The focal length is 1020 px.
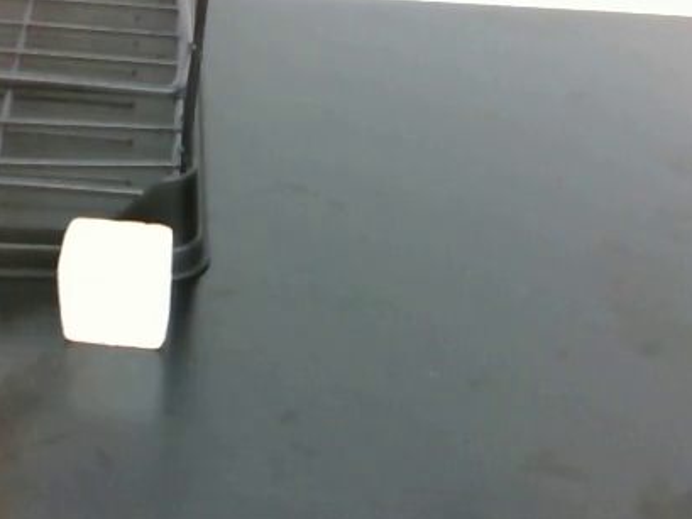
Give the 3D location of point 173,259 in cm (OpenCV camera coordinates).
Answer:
(-6.6, 0.0, 39.0)

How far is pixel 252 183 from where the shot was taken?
460 mm

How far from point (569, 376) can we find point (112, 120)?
0.226m

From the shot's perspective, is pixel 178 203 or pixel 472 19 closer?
pixel 178 203

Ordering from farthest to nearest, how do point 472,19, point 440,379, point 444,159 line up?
point 472,19
point 444,159
point 440,379

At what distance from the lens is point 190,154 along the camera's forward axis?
1.325 ft

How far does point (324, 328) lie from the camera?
0.388 meters

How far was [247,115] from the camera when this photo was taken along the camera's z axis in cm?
50.7

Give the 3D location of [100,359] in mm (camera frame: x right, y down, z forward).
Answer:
(-86, 35, 353)

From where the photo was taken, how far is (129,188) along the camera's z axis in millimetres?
388

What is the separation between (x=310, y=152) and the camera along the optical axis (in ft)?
1.602

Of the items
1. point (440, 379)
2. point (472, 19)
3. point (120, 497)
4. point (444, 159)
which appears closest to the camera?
point (120, 497)

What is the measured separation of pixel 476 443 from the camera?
353 millimetres

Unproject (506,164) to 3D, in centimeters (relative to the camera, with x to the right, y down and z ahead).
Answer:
(7.8, -4.6, 51.2)

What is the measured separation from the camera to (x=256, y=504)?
1.029 feet

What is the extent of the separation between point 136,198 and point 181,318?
5.0cm

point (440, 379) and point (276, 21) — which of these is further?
point (276, 21)

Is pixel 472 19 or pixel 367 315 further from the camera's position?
pixel 472 19

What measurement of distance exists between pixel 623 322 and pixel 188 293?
17.7 cm

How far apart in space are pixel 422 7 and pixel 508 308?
287 mm

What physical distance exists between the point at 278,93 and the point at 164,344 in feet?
0.665

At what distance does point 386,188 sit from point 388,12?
195 mm

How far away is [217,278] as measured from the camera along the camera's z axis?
40.1cm
